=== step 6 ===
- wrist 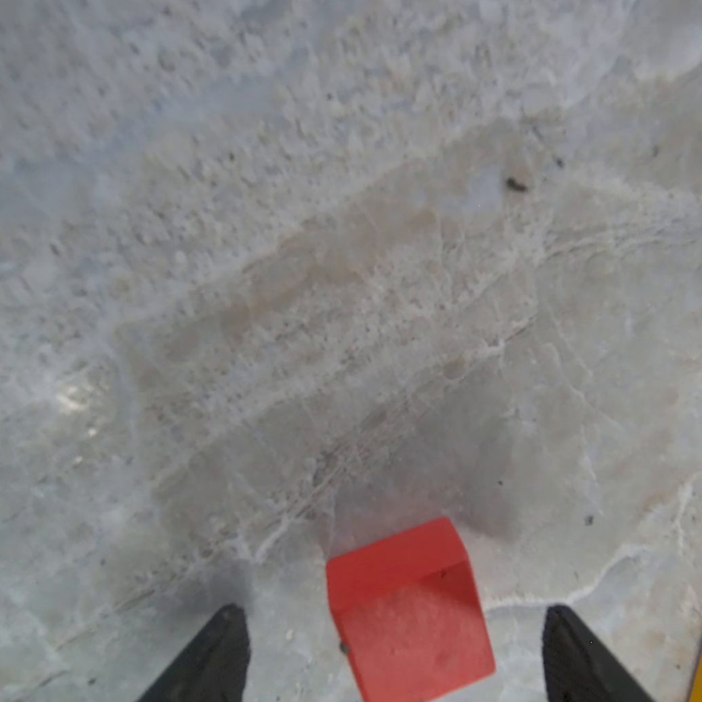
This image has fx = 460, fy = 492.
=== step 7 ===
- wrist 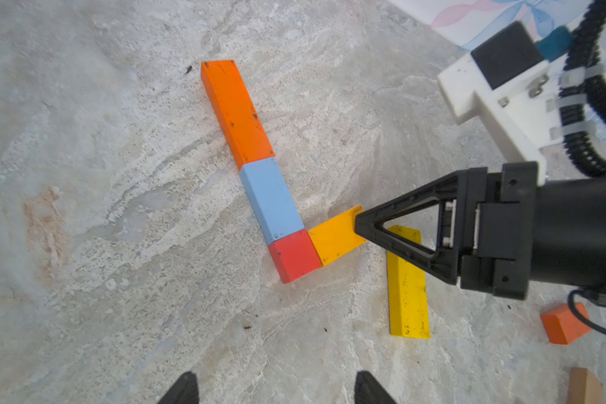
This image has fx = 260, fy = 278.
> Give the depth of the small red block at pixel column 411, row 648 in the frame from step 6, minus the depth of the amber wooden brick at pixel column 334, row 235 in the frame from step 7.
-0.113m
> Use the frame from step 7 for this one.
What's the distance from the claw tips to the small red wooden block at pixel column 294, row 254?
~0.104m
